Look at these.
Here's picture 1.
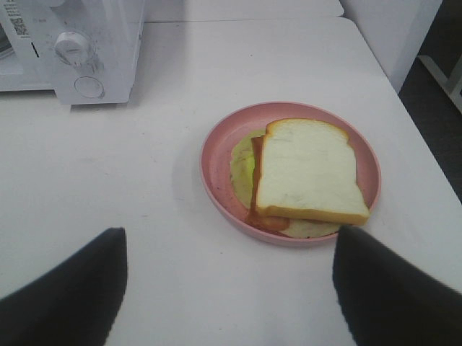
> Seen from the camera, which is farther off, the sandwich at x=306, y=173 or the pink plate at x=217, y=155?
That's the pink plate.
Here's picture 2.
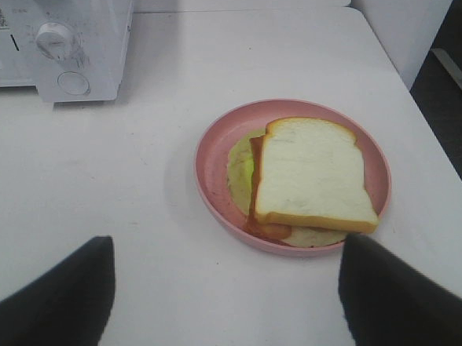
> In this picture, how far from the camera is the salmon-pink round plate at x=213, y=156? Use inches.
About 17.8in from the camera.
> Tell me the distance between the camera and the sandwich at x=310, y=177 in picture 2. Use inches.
Its depth is about 15.0in.
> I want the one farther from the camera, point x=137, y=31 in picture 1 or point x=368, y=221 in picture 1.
Point x=137, y=31 in picture 1 is the more distant one.
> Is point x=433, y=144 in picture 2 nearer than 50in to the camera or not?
Yes
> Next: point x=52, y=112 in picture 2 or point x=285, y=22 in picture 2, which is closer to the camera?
Should be point x=52, y=112 in picture 2.
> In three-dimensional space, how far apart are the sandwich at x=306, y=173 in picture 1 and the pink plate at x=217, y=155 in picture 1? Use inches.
Straight line: 4.8in.
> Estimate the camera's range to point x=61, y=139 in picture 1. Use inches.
Roughly 19.1in.
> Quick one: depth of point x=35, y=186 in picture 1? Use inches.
I'd estimate 17.1in.
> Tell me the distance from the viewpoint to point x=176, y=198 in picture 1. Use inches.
Its depth is about 16.6in.
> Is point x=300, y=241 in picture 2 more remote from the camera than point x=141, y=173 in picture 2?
No
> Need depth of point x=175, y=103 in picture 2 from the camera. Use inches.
That's 20.8in.
